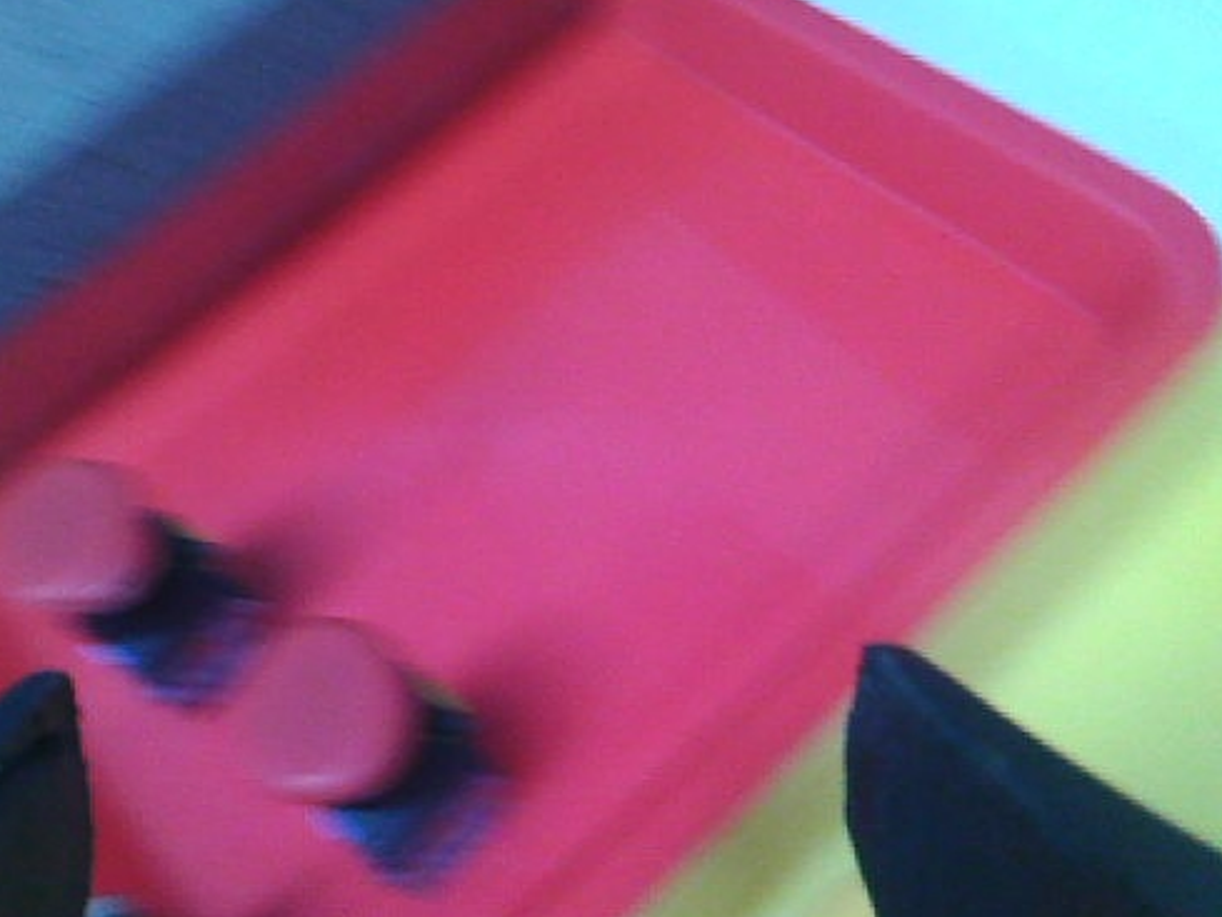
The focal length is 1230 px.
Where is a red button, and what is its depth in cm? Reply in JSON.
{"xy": [331, 713], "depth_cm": 24.3}
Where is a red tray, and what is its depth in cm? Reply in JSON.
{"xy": [638, 406], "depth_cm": 35.0}
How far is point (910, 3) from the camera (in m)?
0.407
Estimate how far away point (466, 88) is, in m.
0.417
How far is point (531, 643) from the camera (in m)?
0.322
